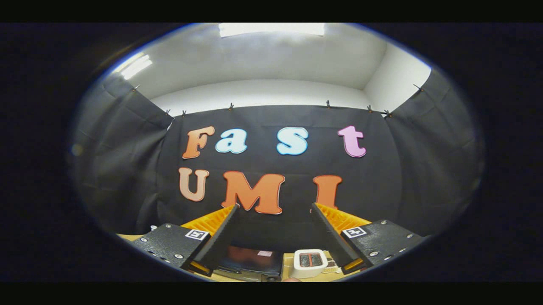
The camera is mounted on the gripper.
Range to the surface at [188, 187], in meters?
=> Approximately 0.868 m.
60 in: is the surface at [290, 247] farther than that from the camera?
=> No.
